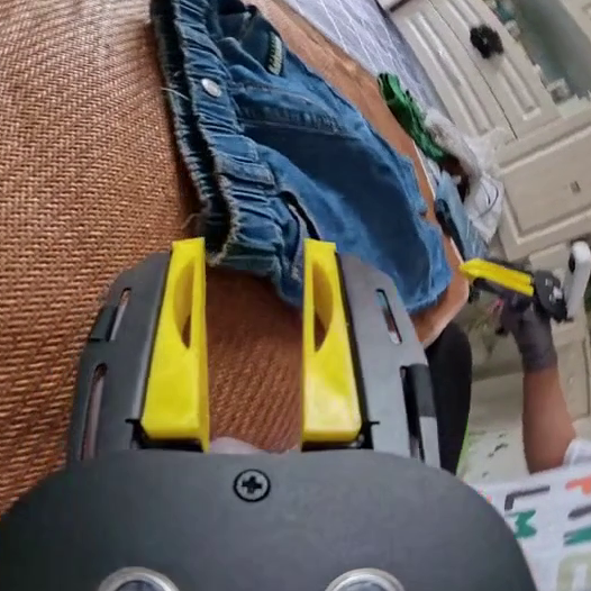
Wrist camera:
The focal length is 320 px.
Question: How far from the camera would you say the surface at x=137, y=382 is?
Answer: 6.9 cm

Question: Who is nearer to the camera, the surface at x=48, y=162 or the surface at x=488, y=9?
Answer: the surface at x=48, y=162

Question: In this picture, how far from the camera is the surface at x=96, y=274?
Answer: 16.4 cm

Question: How far from the surface at x=137, y=382 is the surface at x=487, y=135?
Answer: 205.5 cm

Question: how about the surface at x=99, y=175, is it farther than 10 cm from the camera
Yes or no?
Answer: yes

Question: Estimate, in the real 3D scene, the distance from the surface at x=488, y=9 to the surface at x=99, y=175.
Answer: 243.5 cm

